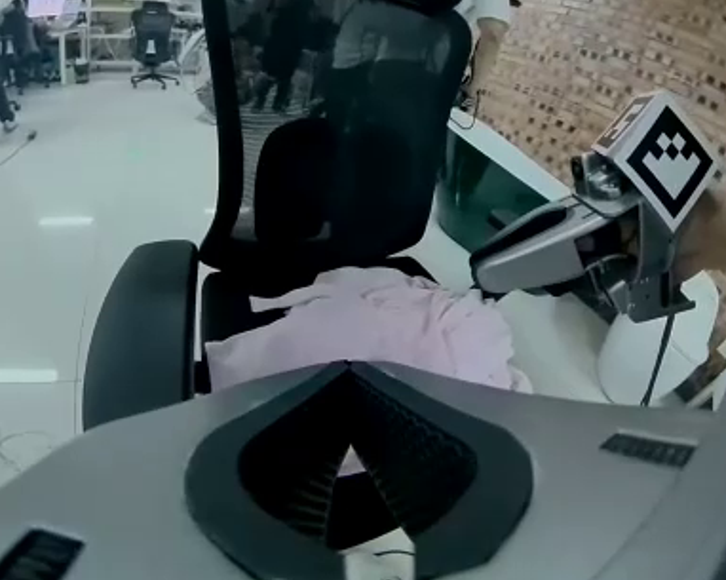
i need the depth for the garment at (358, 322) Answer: about 0.438 m
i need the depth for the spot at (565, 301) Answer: about 1.609 m
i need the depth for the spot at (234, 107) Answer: about 0.335 m
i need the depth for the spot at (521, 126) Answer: about 1.715 m
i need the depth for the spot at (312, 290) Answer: about 0.476 m
